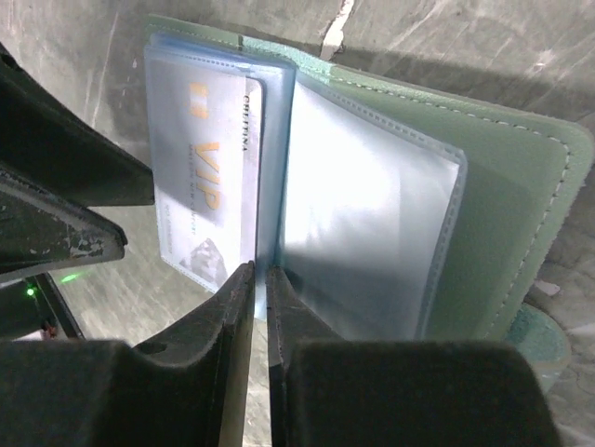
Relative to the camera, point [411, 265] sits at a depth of 0.11 metres.
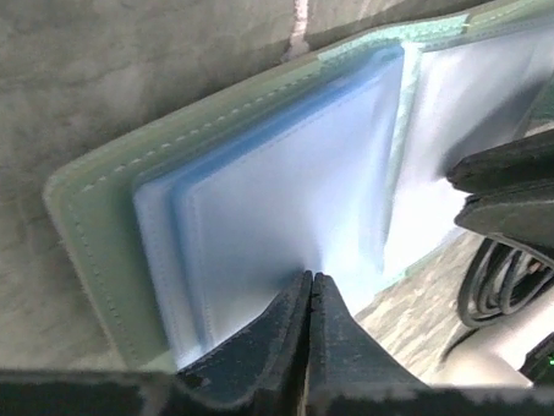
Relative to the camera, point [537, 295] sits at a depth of 0.34 metres.
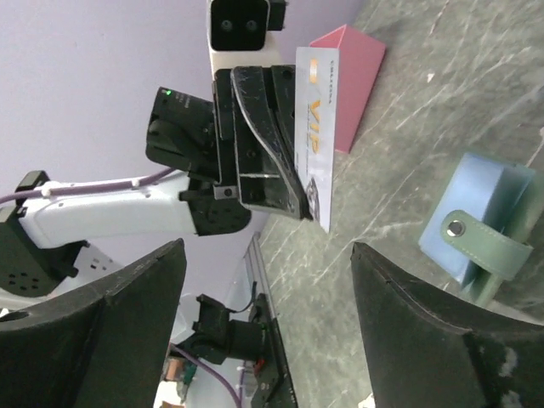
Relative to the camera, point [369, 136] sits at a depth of 0.51 metres.
